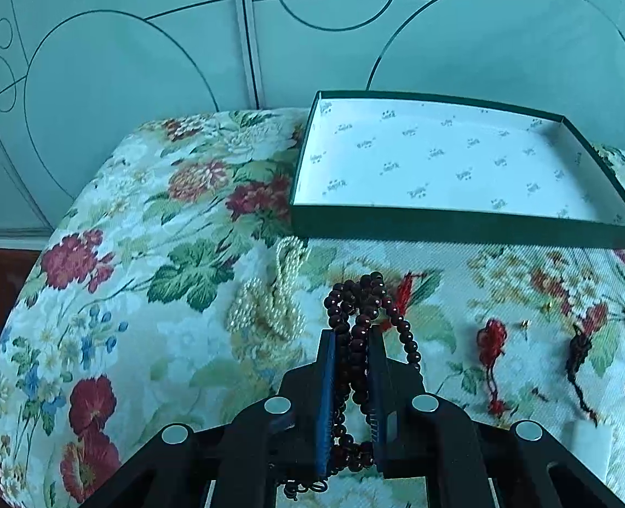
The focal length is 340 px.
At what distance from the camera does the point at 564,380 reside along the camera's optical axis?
0.536ft

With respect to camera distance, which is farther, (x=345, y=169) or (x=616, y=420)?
(x=345, y=169)

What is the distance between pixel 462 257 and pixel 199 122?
372 mm

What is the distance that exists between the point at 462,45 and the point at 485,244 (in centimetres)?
28.9

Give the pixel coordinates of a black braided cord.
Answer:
(579, 355)

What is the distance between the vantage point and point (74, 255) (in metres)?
0.28

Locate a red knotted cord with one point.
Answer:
[492,344]

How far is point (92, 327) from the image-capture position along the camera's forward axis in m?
0.23

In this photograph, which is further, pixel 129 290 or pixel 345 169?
pixel 345 169

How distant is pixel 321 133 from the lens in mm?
360

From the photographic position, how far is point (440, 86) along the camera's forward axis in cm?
39.7

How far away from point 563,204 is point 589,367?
176mm

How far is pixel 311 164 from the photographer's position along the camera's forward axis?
322 mm

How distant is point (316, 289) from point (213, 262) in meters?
0.09

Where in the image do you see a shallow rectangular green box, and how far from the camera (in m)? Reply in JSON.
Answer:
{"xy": [458, 224], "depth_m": 0.229}

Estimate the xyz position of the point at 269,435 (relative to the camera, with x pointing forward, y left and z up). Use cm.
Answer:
(6.5, 1.0, -3.9)

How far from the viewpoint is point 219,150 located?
364mm

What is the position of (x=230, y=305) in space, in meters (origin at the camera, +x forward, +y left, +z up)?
(0.228, 0.057, -0.036)

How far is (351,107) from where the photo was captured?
37.3 cm

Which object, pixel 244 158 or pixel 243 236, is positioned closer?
pixel 243 236
